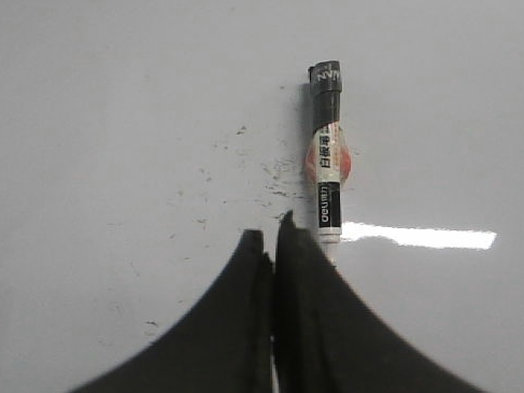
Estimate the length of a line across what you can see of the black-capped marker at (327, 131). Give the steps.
Actual size ≈ 12.6 cm
Endpoints: (324, 62), (335, 256)
Size in the image = √((335 - 324)² + (256 - 62)²) = 194 px
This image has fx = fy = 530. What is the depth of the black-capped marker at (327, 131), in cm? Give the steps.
Distance from the camera = focal length · actual size / size in the image = 530 · 12.6 / 194 = 34.4 cm
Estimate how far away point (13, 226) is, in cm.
34.8
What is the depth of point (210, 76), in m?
0.369
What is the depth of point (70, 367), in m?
0.327
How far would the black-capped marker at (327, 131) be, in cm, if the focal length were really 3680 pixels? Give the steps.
Distance from the camera = focal length · actual size / size in the image = 3680 · 12.6 / 194 = 239.0 cm
